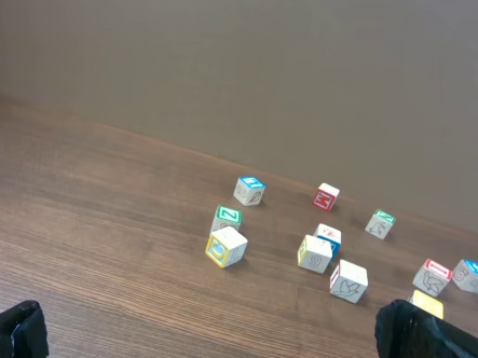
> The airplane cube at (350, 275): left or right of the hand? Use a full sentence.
The lateral correction needed for the airplane cube at (350, 275) is to the right.
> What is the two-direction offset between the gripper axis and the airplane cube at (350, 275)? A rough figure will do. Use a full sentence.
The alignment correction needed for the airplane cube at (350, 275) in the tool frame is 0.14 m to the right and 0.17 m down.
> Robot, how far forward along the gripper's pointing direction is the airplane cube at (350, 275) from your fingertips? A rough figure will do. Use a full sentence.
The axial distance from the jaws to the airplane cube at (350, 275) is 0.23 m.
